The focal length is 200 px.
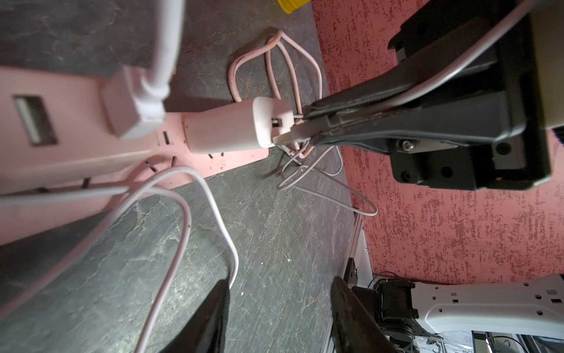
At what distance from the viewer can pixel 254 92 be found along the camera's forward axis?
25.2 centimetres

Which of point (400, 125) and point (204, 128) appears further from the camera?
point (204, 128)

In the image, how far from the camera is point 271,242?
249mm

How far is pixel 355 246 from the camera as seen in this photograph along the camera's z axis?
0.597m

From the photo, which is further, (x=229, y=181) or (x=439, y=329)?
(x=439, y=329)

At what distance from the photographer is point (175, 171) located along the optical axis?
0.112m

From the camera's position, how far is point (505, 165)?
101 mm

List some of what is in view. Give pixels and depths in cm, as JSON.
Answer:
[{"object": "charger", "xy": [232, 130], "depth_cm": 11.1}, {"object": "white plug", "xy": [282, 139], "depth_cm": 11.2}, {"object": "pink strip", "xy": [218, 162], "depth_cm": 15.6}]

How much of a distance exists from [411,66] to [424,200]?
2.126 ft

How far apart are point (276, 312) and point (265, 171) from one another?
0.533ft

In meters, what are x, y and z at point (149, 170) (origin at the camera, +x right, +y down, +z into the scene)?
(-0.074, -0.002, 0.113)

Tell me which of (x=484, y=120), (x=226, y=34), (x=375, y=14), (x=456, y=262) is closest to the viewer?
(x=484, y=120)

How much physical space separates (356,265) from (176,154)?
58.2 centimetres

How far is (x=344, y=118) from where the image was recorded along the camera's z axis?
0.308 feet

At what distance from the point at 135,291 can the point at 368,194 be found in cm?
67.1

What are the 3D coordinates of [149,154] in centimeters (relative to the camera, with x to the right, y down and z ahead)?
(-4.9, -0.7, 7.4)

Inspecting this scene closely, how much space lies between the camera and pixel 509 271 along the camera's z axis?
564 mm

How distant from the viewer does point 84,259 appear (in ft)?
0.351
